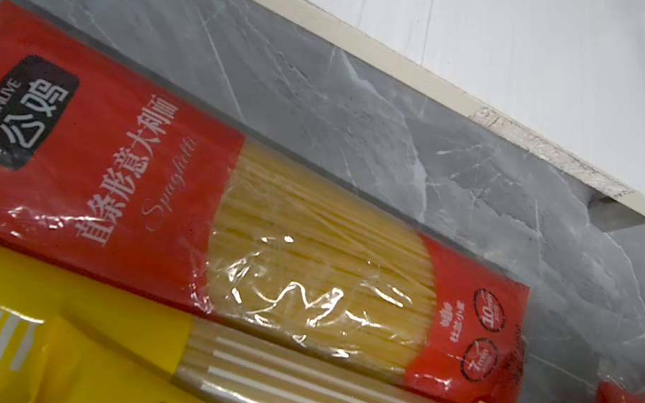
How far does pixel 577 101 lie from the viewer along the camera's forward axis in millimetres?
262

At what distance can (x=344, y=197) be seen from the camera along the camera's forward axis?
226mm

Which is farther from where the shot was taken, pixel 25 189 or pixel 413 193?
pixel 413 193

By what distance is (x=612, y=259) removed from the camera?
13.50 inches

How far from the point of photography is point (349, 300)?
8.38 inches

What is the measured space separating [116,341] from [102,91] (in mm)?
88

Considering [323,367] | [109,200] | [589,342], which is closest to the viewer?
[109,200]

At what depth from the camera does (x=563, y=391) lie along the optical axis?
29.4 cm

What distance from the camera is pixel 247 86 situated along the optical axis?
0.821 ft

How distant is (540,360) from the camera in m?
0.291

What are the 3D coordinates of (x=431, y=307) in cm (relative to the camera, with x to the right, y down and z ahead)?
(5.2, 4.6, 22.6)

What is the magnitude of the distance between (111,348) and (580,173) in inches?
9.68

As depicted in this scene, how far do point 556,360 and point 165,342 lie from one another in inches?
9.48

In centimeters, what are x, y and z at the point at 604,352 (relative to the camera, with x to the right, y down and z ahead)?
(19.3, 9.6, 31.6)

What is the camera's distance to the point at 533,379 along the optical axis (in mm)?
286

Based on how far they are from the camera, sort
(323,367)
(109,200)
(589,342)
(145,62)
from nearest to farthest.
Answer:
(109,200), (323,367), (145,62), (589,342)

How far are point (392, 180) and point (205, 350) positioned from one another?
0.139m

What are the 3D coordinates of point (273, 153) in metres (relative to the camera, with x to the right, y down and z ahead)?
(-0.022, -0.021, 0.219)

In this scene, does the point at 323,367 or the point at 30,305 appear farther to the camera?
the point at 323,367

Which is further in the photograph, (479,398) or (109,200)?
(479,398)

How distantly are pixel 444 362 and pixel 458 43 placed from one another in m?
0.147

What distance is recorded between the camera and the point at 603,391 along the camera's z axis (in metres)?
0.280

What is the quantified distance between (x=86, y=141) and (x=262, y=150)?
0.069 meters
